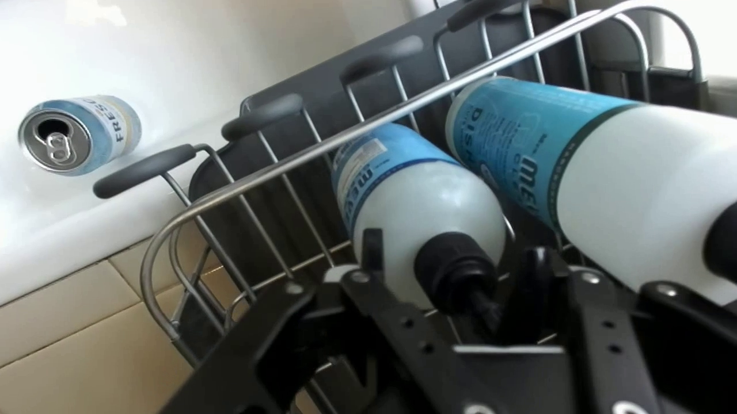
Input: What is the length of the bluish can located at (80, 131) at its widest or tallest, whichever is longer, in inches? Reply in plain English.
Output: Taking its longest dimension, the bluish can located at (80, 131) measures about 5 in.
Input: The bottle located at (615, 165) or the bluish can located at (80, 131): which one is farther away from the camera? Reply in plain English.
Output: Comparing the bottle located at (615, 165) with the bluish can located at (80, 131), the object at greater depth is the bluish can.
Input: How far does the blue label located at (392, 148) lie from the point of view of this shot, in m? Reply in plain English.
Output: The range from the camera to the blue label located at (392, 148) is 0.20 m.
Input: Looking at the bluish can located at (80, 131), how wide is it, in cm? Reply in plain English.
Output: The bluish can located at (80, 131) has a width of 7 cm.
